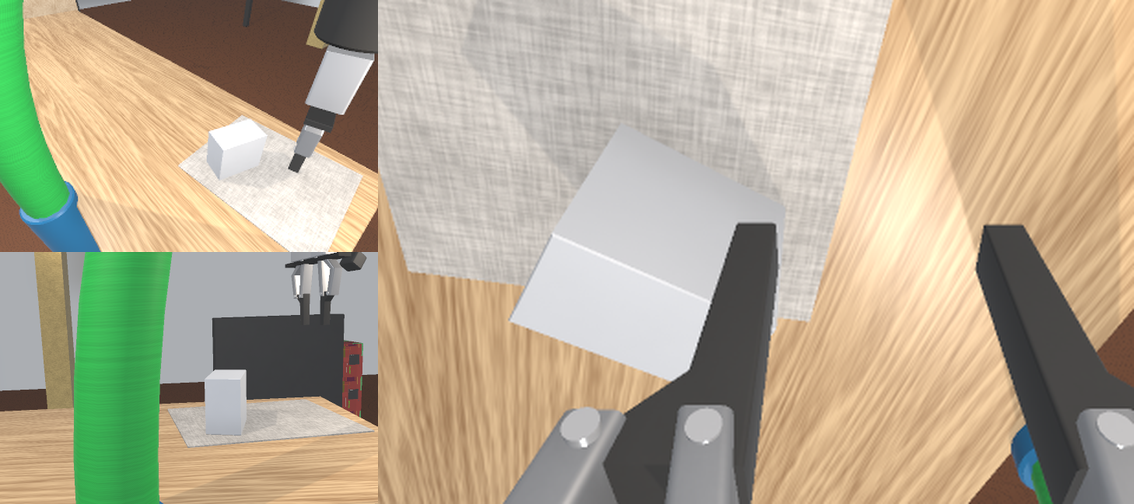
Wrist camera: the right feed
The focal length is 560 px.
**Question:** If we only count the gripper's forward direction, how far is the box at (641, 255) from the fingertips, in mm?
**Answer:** Approx. 86 millimetres.

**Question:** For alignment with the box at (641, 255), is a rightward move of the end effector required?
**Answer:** No.

